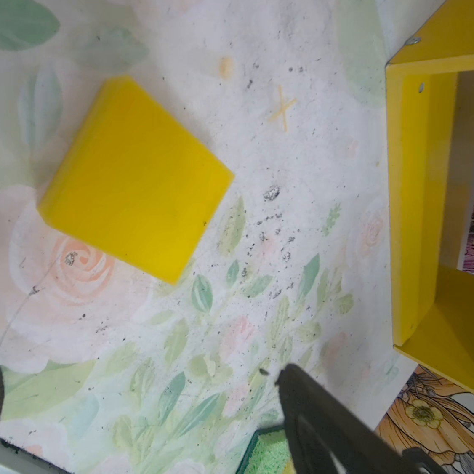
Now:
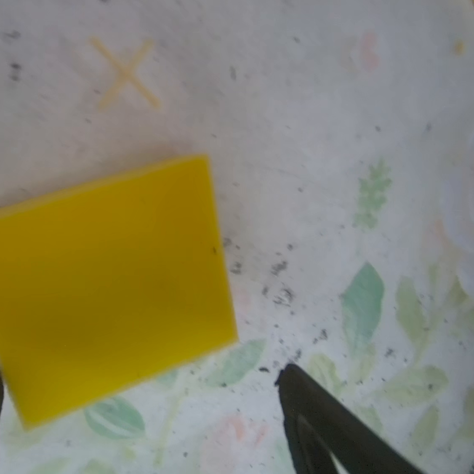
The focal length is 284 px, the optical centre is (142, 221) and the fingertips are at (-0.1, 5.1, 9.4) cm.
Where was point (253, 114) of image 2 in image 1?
[312, 155]
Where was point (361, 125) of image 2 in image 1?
[340, 182]
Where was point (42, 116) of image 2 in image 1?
[249, 111]
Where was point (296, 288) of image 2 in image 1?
[292, 254]
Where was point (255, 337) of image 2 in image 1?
[269, 273]
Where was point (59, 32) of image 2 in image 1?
[271, 75]
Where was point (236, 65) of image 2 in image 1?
[316, 128]
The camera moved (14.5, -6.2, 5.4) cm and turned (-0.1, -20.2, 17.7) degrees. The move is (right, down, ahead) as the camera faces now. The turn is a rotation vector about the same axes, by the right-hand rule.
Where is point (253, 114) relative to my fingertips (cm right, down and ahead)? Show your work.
In image 1: (312, 155)
Lens distortion: small
Corrected for the turn = (312, 155) rotated by (0.1, 20.2, -17.7) degrees = (448, 48)
Shift in x = 448 - 253 = 195 px
Pixels from centre = 448 - 142 = 306 px
Depth = (focal length * move right - pixels from centre * move ahead) / shift = (284 * 14.5 - 306 * 5.4) / 195 = (4118 - 1652.4) / 195 = 2465.6 / 195 = 12.6 cm
Right of the camera ≈ 5.0 cm
Down from the camera ≈ -4.5 cm
Offset = (right, down, depth) - fingertips = (5.0, -4.5, 12.6) - (-0.1, 5.1, 9.4) = (5.1, -9.6, 3.2) cm
If I closed now, would that point be between the fingertips? no
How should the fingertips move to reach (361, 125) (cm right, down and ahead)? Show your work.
In image 1: (340, 182)
Lens distortion: small
Corrected for the turn = (340, 182) rotated by (0.1, 20.2, -17.7) degrees = (511, 63)
Shift in x = 511 - 361 = 150 px
Pixels from centre = 511 - 142 = 369 px
Depth = (focal length * move right - pixels from centre * move ahead) / shift = (284 * 14.5 - 369 * 5.4) / 150 = (4118 - 1992.6) / 150 = 2125.4 / 150 = 14.2 cm
Right of the camera ≈ 11.0 cm
Down from the camera ≈ -4.5 cm
Offset = (right, down, depth) - fingertips = (11.0, -4.5, 14.2) - (-0.1, 5.1, 9.4) = (11.1, -9.6, 4.8) cm
If I closed now, would that point be between the fingertips? no
